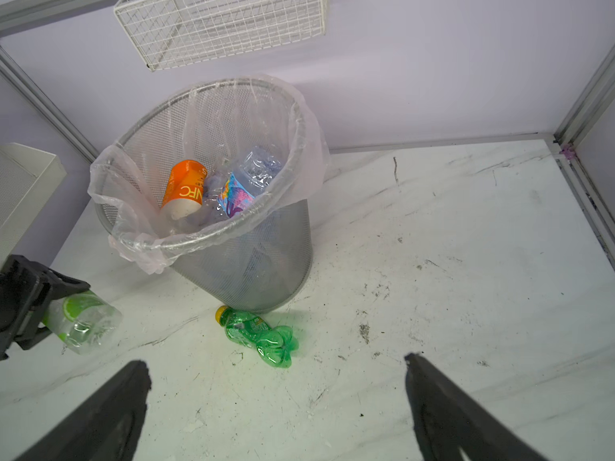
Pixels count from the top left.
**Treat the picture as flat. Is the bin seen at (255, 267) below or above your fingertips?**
Above

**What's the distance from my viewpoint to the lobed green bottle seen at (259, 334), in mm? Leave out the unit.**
403

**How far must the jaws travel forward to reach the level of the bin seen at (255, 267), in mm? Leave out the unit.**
217

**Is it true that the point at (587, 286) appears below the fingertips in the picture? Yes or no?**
No

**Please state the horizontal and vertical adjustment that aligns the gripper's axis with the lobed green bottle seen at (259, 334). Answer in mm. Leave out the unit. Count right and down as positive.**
(-18, 240)

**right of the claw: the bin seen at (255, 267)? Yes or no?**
No

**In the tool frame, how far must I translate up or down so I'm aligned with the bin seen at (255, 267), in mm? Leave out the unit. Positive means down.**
120

